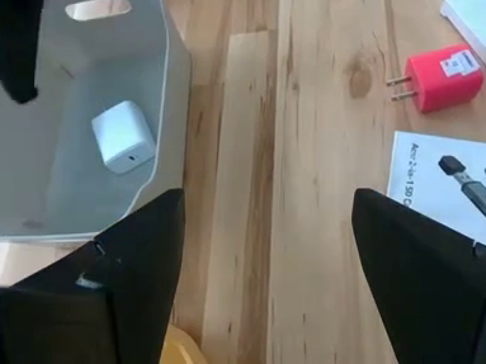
What's the left-right separation from the fingertips to the white cube @ (x=123, y=136) in inches?
4.1 left
If we only count the gripper's forward direction, how far is the white cube @ (x=123, y=136) from the fingertips in inches?
8.2
